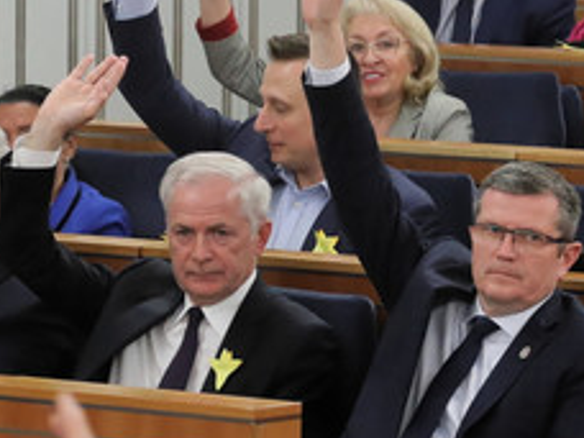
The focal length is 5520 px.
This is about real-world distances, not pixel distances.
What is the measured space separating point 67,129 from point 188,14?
27.4ft

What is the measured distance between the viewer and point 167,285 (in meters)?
10.3

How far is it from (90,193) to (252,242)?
266 cm

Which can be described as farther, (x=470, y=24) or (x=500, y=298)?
(x=470, y=24)

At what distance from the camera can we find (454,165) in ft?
40.6

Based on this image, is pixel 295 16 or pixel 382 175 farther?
pixel 295 16

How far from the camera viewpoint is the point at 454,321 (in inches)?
384

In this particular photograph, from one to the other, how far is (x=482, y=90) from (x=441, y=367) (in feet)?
16.1

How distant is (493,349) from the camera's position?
9.56 m

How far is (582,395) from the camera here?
9277mm

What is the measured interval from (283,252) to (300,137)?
103 cm

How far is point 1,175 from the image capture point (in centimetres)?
1026

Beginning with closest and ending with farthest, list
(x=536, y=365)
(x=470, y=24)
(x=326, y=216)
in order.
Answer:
1. (x=536, y=365)
2. (x=326, y=216)
3. (x=470, y=24)

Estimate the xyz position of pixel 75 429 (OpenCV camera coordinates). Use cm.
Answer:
(-16, 16, 414)

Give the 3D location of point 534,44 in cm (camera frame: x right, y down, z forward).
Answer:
(73, -52, 1659)

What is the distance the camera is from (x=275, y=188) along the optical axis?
39.6ft

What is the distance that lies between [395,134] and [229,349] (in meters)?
3.48

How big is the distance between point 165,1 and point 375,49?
5262 mm

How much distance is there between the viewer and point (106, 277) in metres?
10.6

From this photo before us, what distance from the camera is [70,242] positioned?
36.5 feet

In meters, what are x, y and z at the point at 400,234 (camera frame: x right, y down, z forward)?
(0.20, 0.03, 10.04)

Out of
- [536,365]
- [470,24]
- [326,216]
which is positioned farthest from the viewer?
[470,24]
